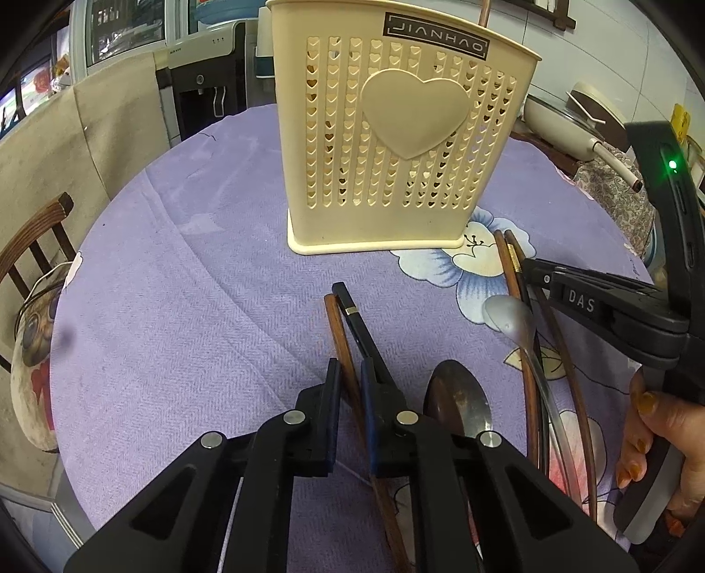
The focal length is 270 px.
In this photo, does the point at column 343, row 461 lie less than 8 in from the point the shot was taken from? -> yes
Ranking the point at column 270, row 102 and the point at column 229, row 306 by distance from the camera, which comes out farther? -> point at column 270, row 102
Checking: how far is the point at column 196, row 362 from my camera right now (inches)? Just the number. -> 4.9
